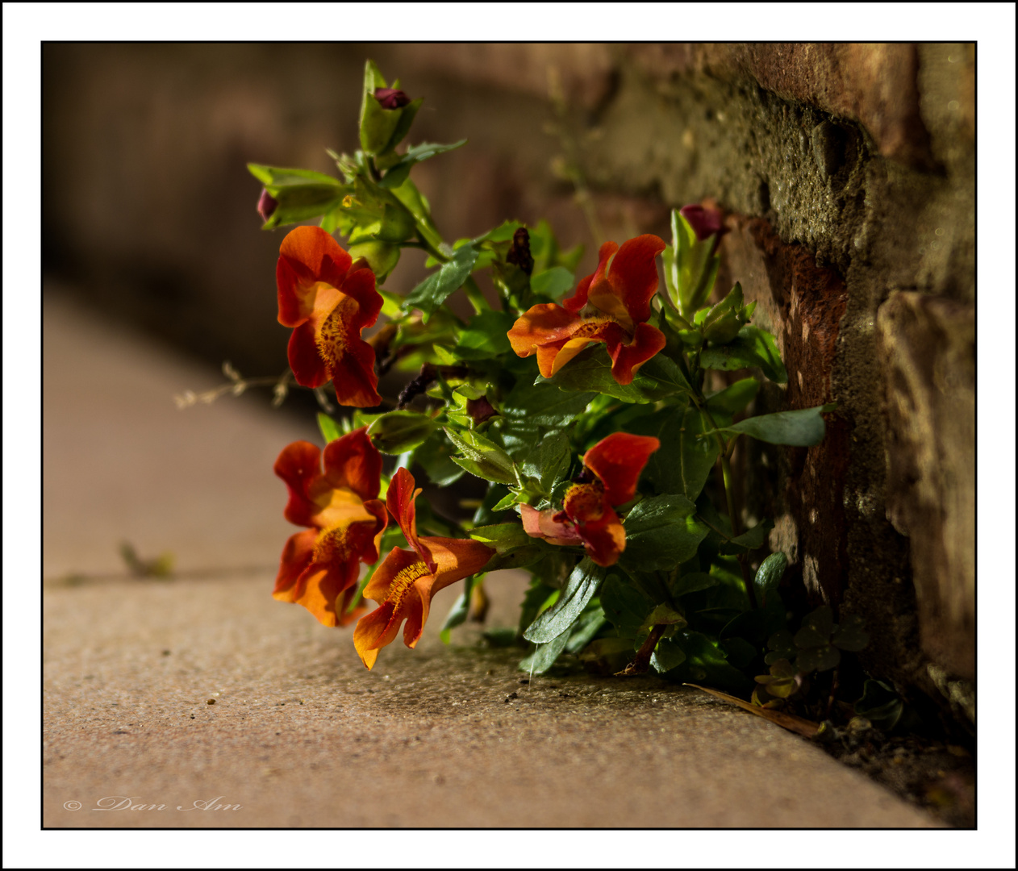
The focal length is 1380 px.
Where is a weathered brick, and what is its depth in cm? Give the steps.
Position in the image: (809, 387)
Endpoints: (766, 222), (831, 601)
Size in pixels = √((831 - 766)² + (601 - 222)²) = 385 px
Real size ≈ 7.8 cm
Depth = focal length × real size / size in pixels = 1380 × 7.8 / 385 = 28.0 cm
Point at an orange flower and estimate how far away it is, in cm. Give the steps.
Position in the image: (412, 576)
Endpoints: (369, 668), (419, 490)
Size in pixels = √((419 - 369)² + (668 - 490)²) = 185 px
Real size ≈ 3.5 cm
Depth = focal length × real size / size in pixels = 1380 × 3.5 / 185 = 26.1 cm
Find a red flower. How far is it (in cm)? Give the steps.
Position in the image: (329, 524)
Endpoints: (319, 622), (343, 436)
Size in pixels = √((343 - 319)² + (622 - 436)²) = 188 px
Real size ≈ 3.8 cm
Depth = focal length × real size / size in pixels = 1380 × 3.8 / 188 = 27.9 cm
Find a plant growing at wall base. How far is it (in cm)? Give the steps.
Position in the image: (529, 428)
Endpoints: (255, 174), (809, 673)
Size in pixels = √((809 - 255)² + (673 - 174)²) = 746 px
Real size ≈ 14.9 cm
Depth = focal length × real size / size in pixels = 1380 × 14.9 / 746 = 27.6 cm
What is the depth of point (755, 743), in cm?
24.5
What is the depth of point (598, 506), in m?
0.248
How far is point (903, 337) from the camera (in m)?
0.247
